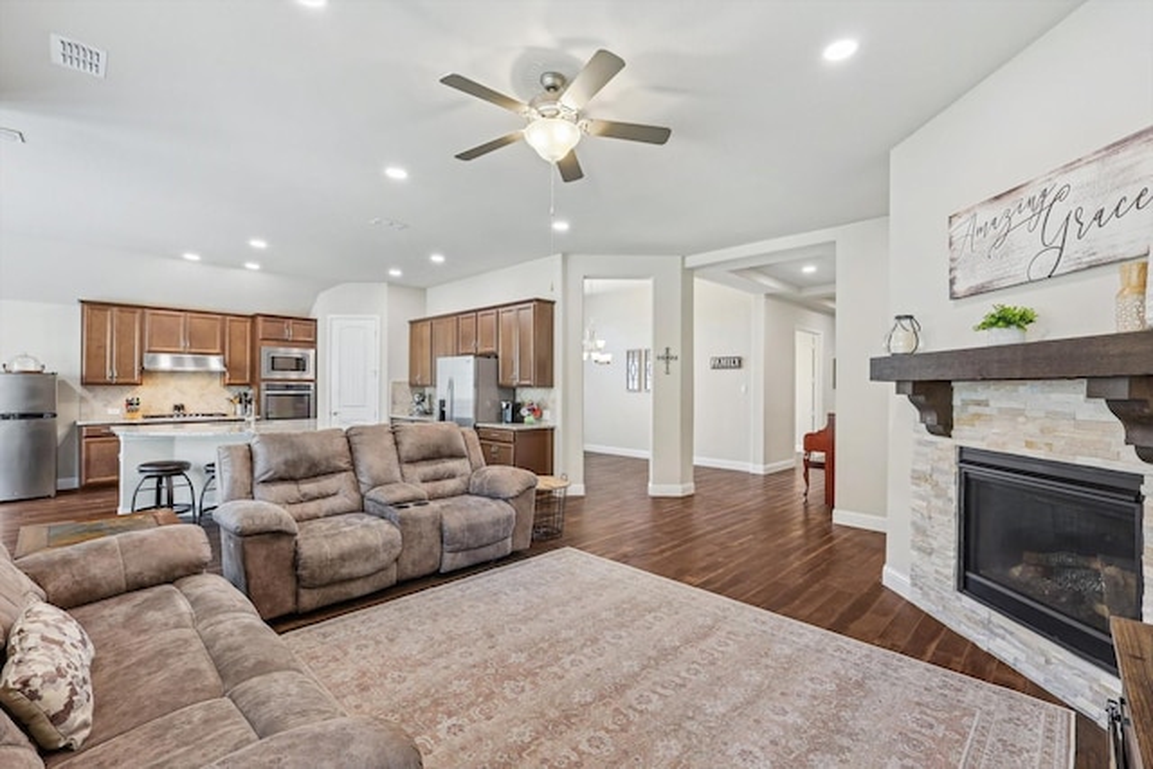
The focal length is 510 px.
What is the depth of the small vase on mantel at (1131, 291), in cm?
181.2
